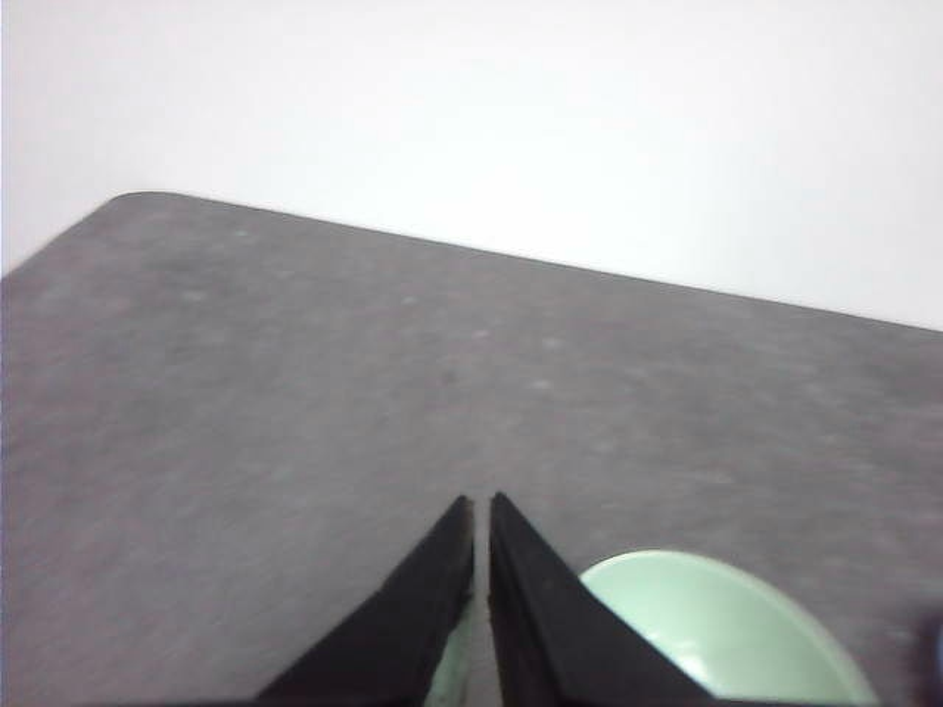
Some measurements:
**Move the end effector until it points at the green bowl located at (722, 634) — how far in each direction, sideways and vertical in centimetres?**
Right by 11.8 centimeters, down by 17.7 centimeters.

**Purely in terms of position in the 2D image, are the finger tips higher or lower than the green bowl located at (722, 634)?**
Higher.

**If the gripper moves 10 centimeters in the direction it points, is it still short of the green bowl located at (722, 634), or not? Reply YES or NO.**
YES.

